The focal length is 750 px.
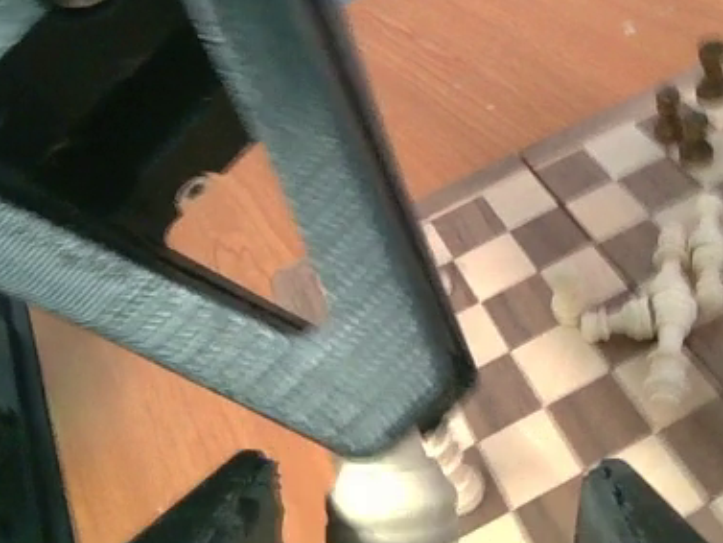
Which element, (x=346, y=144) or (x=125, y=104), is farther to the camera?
(x=125, y=104)

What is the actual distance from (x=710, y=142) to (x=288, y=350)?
0.326 metres

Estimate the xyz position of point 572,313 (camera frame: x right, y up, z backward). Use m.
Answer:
(0.087, -0.017, -0.305)

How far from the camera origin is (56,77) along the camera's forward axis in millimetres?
95

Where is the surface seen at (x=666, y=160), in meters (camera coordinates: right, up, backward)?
(0.148, 0.054, -0.350)

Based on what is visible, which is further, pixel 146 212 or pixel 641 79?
pixel 641 79

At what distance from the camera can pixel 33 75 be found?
0.304ft

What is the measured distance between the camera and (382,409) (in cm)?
8.2

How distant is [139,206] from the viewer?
12.7cm

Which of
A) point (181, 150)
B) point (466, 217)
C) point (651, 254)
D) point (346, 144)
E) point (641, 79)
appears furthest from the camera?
point (641, 79)

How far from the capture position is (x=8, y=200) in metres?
0.088

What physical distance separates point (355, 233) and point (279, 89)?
0.018 meters

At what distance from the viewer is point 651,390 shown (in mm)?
261

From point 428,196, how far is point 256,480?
1.041 ft

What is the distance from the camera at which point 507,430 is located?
0.946 ft

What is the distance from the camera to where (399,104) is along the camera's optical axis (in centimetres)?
49.9

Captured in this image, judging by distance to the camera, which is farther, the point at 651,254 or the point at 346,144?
the point at 651,254

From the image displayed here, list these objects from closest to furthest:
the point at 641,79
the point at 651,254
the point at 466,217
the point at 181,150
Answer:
the point at 181,150 < the point at 651,254 < the point at 466,217 < the point at 641,79

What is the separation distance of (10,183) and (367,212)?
0.048 meters

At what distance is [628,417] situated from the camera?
0.898 feet

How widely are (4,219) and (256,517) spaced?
43 mm

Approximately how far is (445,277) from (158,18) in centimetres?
26.2

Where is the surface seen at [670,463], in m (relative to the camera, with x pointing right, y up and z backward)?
(0.108, -0.067, -0.257)
